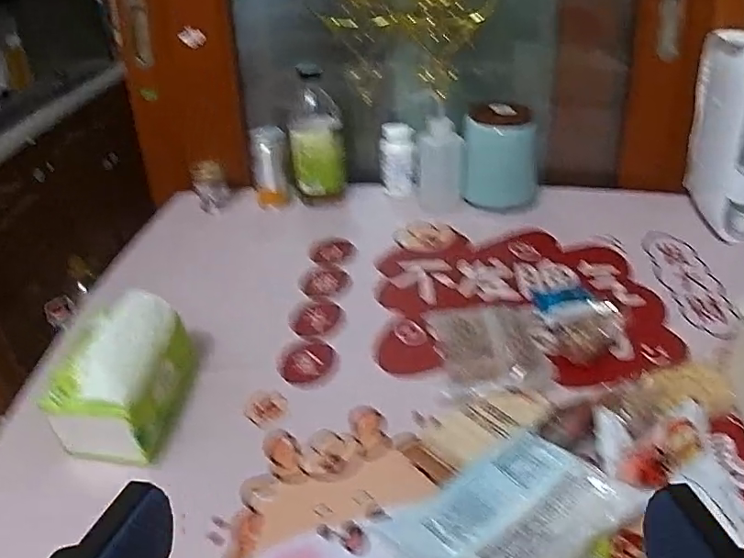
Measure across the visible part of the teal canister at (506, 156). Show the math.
Actual size ≈ 9.9 cm
Edges: (465, 156), (537, 156)
Apparent size = 537 − 465 = 72 px
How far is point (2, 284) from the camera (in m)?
1.230
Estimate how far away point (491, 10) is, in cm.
71.8
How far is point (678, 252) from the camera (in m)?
0.692
